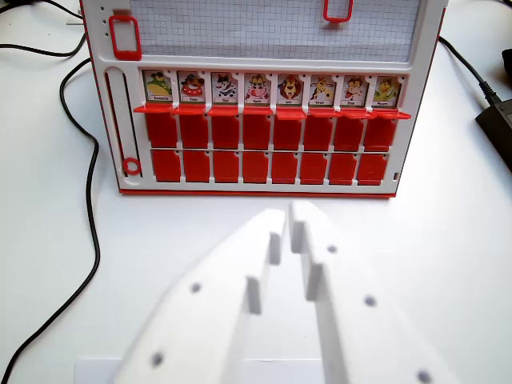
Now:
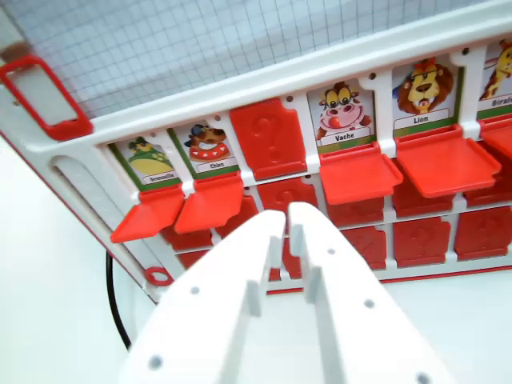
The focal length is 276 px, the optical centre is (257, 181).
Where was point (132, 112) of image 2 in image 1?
[164, 57]
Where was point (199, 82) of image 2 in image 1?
[200, 54]
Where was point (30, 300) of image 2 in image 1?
[6, 181]
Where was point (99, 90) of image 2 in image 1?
[152, 43]
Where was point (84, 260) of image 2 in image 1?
[65, 160]
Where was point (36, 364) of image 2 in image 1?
out of view
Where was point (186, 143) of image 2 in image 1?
[182, 82]
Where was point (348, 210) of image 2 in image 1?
[251, 140]
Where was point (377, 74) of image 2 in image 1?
[271, 74]
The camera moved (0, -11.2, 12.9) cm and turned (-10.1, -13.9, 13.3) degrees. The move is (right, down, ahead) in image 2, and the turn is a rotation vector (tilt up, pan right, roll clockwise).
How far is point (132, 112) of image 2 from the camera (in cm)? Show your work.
Same point in image 1: (164, 57)
Lens distortion: small
Without the rotation = (164, 57) rotated by (10.1, 13.9, -13.3) degrees = (197, 23)
Disparity in y = 23 - 112 = -89 px
Pixels from centre = 23 - 181 = -158 px
Depth = (focal length * move down - pixels from centre * move ahead) / disparity = (276 * (-11.2) - (-158) * 12.9) / (-89) = (-3091.2 - (-2038.2)) / (-89) = -1053 / (-89) = 11.8 cm
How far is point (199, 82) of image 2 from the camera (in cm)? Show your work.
Same point in image 1: (200, 54)
Lens distortion: small
Without the rotation = (200, 54) rotated by (10.1, 13.9, -13.3) degrees = (230, 6)
Disparity in y = 6 - 82 = -76 px
Pixels from centre = 6 - 181 = -175 px
Depth = (focal length * move down - pixels from centre * move ahead) / disparity = (276 * (-11.2) - (-175) * 12.9) / (-76) = (-3091.2 - (-2257.5)) / (-76) = -833.7 / (-76) = 11.0 cm
